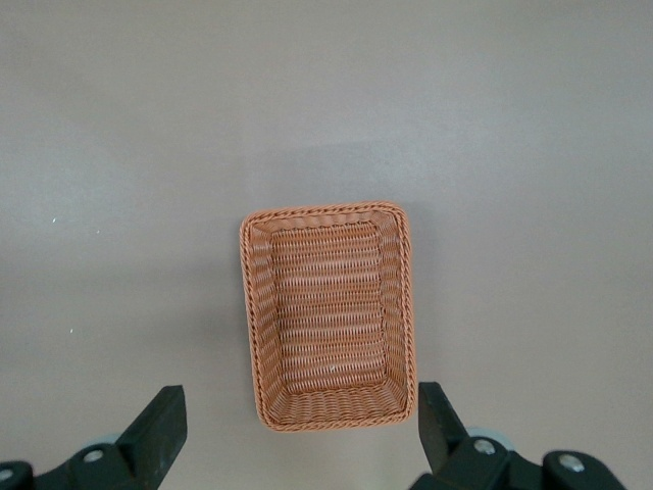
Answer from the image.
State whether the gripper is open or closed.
The gripper is open, with its fingers spread apart.
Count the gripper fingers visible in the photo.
Two fingers.
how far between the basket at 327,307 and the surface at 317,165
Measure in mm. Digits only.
226
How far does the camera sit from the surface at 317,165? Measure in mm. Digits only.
613
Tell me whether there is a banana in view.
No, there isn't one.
